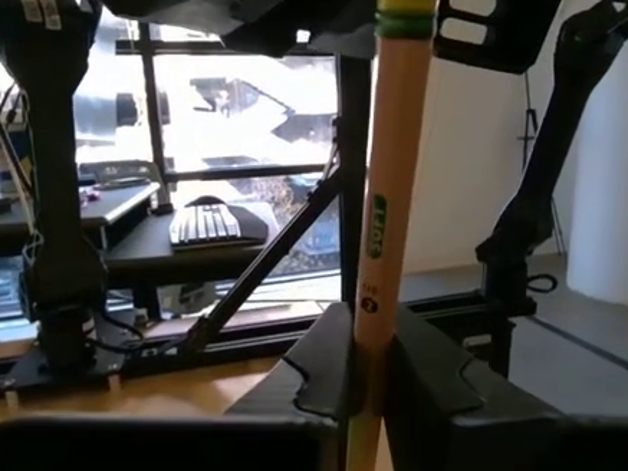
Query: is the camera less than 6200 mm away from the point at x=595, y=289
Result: yes
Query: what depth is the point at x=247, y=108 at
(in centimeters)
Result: roughly 300.7 cm
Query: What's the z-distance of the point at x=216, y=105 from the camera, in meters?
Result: roughly 2.944 m
